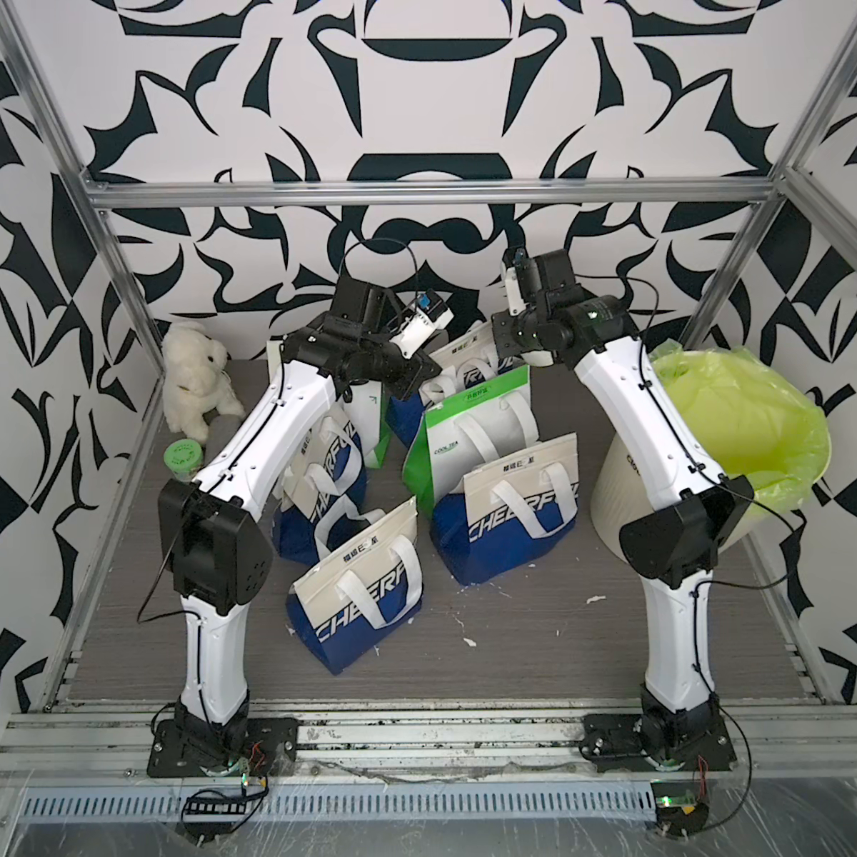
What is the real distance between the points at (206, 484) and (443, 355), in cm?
42.7
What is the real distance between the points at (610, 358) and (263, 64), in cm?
68.4
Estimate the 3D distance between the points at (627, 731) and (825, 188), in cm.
89.6
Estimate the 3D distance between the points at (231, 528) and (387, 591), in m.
0.316
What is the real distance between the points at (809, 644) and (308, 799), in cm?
82.2
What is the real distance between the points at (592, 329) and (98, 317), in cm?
91.6
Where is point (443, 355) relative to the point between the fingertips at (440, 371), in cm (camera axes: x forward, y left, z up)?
-1.8, -0.4, 2.2
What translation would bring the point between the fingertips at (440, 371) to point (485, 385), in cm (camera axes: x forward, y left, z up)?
0.7, -7.2, -2.2
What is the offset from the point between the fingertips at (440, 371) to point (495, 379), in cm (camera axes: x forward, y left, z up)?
1.5, -8.8, -1.2
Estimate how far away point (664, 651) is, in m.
0.634
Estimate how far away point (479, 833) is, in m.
0.692
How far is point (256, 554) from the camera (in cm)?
53.7
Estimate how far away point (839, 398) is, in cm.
82.7
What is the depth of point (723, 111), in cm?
87.5
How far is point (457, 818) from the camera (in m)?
0.701
